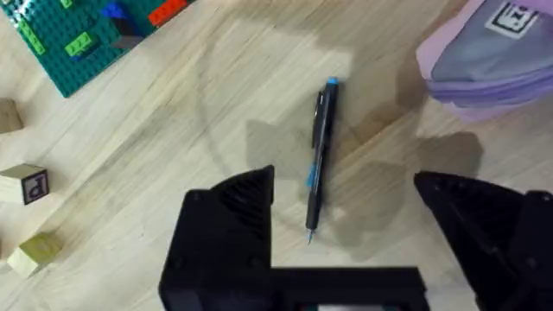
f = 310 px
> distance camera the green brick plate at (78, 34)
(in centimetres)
27.3
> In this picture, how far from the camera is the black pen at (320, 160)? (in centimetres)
25.9
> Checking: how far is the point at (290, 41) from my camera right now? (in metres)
0.247
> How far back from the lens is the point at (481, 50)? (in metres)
0.177
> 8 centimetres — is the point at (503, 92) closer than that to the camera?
No.
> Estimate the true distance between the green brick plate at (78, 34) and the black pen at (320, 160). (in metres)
0.235
